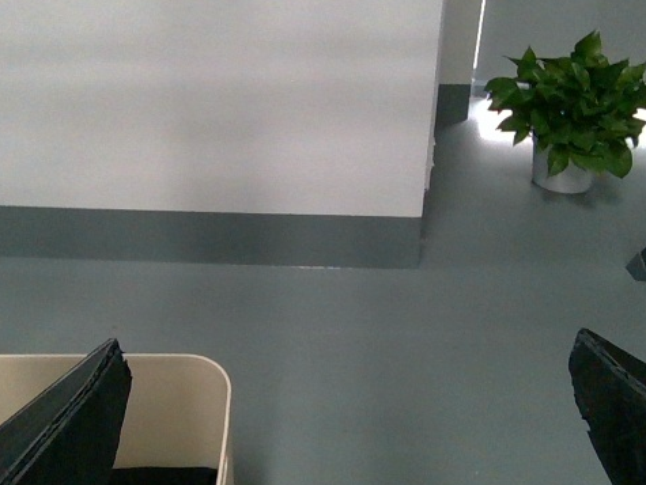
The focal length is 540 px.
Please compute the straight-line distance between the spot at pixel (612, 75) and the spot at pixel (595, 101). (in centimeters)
8.2 centimeters

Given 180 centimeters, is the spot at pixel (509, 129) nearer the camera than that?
yes

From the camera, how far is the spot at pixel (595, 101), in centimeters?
123.3 centimeters

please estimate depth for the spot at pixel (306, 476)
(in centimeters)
70.3 centimeters

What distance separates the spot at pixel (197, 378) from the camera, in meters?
0.543 meters

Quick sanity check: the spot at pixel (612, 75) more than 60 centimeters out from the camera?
yes

